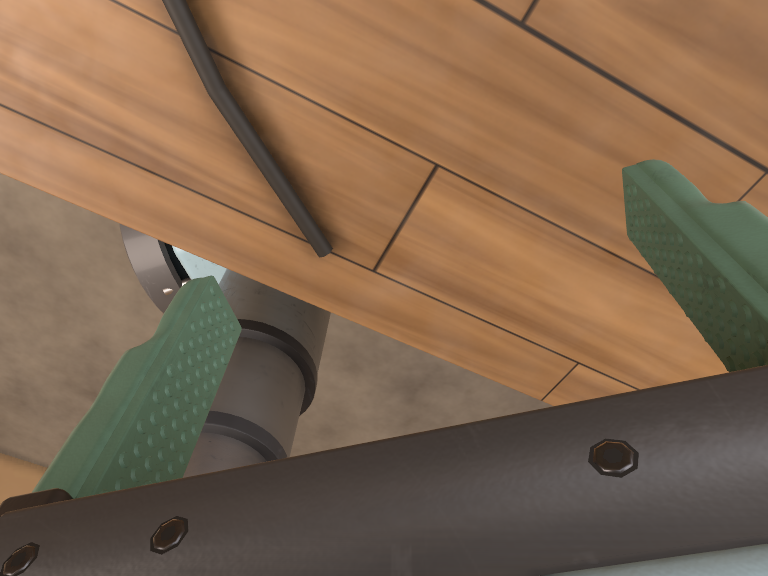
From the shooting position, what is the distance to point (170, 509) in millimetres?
68

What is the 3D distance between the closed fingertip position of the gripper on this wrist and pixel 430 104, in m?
0.200

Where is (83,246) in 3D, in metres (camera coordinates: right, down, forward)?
(-0.712, -0.098, 1.321)

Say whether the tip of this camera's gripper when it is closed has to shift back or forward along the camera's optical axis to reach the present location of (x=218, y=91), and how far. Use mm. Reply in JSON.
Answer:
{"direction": "forward", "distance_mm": 163}

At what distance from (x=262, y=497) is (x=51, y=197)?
140.9 centimetres

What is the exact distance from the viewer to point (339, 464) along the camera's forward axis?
0.066 m

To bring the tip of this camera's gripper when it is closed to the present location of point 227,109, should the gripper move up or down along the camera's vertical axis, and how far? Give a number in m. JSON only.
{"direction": "up", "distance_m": 0.094}

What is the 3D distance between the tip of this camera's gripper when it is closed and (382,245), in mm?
231

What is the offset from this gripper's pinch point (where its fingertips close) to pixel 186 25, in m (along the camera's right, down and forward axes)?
(-0.113, -0.130, 0.143)

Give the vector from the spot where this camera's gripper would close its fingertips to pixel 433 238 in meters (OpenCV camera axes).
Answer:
(0.025, -0.025, 0.225)

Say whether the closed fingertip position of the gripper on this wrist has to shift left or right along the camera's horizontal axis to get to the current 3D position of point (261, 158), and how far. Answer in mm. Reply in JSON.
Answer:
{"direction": "left", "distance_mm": 82}

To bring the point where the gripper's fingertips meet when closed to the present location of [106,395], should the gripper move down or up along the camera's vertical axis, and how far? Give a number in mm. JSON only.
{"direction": "down", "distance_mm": 32}

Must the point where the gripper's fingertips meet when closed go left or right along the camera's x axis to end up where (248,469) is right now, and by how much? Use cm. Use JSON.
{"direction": "left", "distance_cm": 2.5}

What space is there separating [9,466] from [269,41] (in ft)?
6.545

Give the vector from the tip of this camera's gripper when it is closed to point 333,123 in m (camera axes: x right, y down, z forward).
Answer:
(-0.038, -0.090, 0.183)

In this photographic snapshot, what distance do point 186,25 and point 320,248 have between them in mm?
150

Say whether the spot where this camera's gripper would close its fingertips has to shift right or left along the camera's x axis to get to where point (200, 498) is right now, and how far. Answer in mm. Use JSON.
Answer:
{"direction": "left", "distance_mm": 31}

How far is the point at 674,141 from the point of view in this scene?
33.0 centimetres

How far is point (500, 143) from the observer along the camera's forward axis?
336 millimetres

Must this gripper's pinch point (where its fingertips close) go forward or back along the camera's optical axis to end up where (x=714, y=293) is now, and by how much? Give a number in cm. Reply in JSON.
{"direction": "back", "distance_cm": 5.3}
